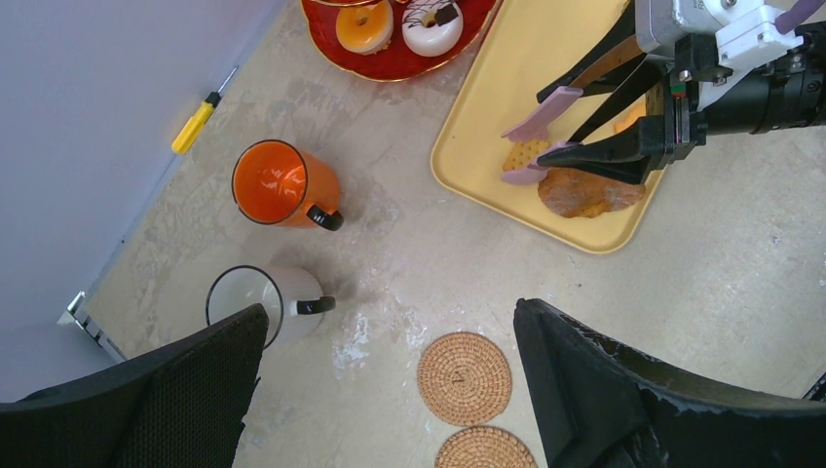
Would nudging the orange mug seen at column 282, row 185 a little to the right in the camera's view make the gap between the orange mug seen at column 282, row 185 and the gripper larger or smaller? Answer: smaller
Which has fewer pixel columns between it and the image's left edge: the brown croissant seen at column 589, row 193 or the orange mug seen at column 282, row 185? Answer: the orange mug
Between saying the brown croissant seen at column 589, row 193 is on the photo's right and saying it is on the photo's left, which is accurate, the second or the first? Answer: the first
